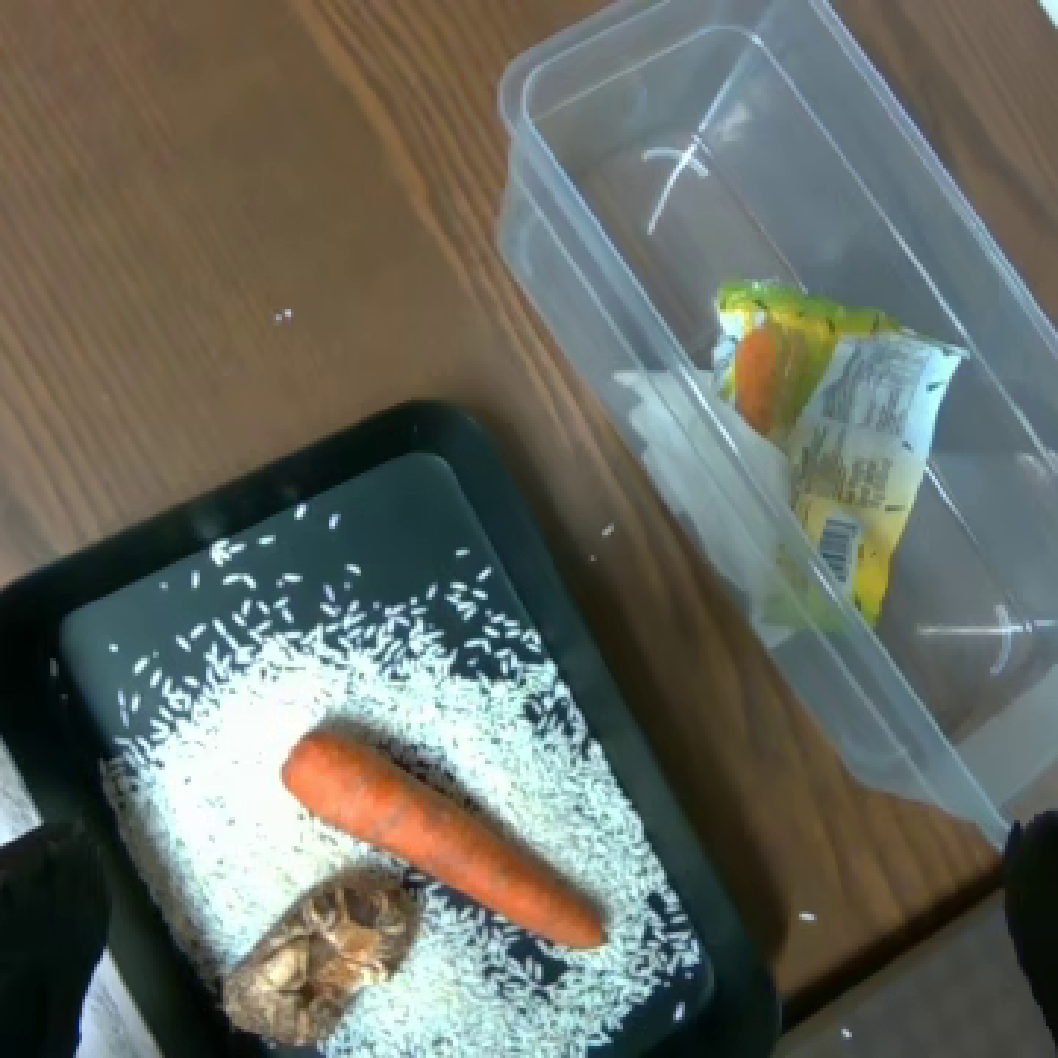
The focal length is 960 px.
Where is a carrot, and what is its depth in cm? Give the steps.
Position in the image: (348, 783)
Edges: (293, 755), (601, 921)
Span in pixels = sqrt((601 - 293)**2 + (921 - 755)**2) = 350 px
Actual span ~ 13.1 cm
Distance from the camera = focal length * actual span / span in pixels = 960 * 13.1 / 350 = 35.9 cm
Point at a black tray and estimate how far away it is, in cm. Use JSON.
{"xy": [54, 733], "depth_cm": 33.5}
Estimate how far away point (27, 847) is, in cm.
8.5
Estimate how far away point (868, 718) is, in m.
0.35
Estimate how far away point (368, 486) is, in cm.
37.6
